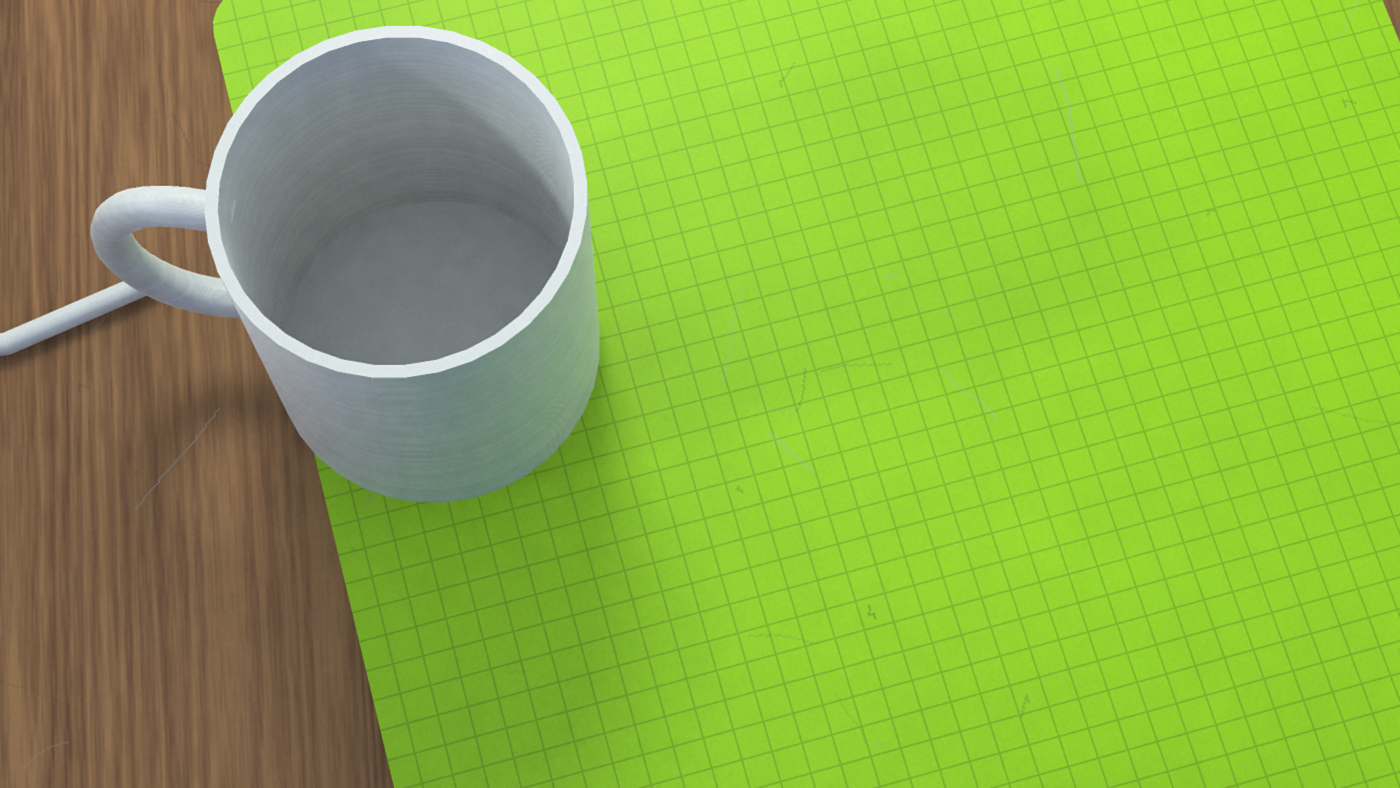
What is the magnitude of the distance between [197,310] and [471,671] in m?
0.118

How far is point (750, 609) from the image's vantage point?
2.055 feet

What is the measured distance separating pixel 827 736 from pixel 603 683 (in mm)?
60

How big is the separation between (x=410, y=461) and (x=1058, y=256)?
0.623 feet

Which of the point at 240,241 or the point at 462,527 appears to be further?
the point at 462,527

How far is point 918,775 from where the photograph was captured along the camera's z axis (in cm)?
61.3

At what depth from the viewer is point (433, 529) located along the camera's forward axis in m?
0.632

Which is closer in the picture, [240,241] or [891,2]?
[240,241]

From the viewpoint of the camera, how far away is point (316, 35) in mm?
678

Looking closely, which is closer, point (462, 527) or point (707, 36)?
point (462, 527)

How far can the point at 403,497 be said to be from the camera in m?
0.633

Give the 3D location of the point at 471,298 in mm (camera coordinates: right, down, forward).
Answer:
(-62, -26, 649)

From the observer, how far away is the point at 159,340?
65.0 centimetres

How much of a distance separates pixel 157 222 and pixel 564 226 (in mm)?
108

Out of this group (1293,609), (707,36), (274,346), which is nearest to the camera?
(274,346)

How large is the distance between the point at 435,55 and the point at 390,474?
0.111 meters

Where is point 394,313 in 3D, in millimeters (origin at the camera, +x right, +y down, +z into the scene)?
(-83, -22, 647)

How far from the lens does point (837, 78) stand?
26.59 inches

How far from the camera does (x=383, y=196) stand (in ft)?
2.124

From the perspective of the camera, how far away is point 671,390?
0.645 meters

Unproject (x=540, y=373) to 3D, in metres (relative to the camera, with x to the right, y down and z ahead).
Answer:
(-0.039, -0.005, 0.577)

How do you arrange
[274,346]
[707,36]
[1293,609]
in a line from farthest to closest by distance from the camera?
1. [707,36]
2. [1293,609]
3. [274,346]

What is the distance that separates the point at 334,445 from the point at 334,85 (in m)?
0.092
